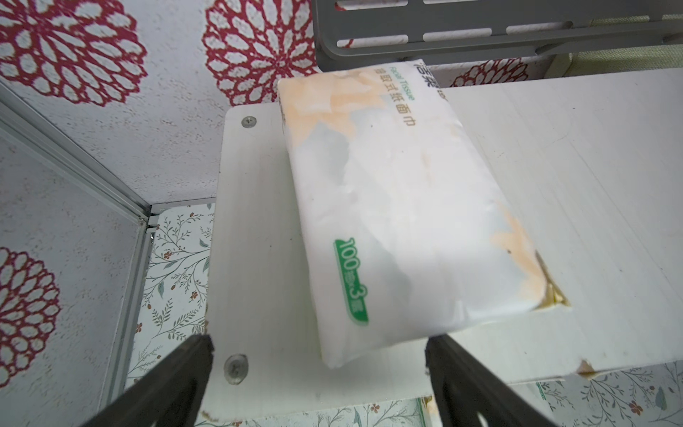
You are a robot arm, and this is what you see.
**In 3D, how far are the fingertips from the outer white pack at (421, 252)? Use a full sentence.**
The distance from the fingertips to the outer white pack is 2.0in.

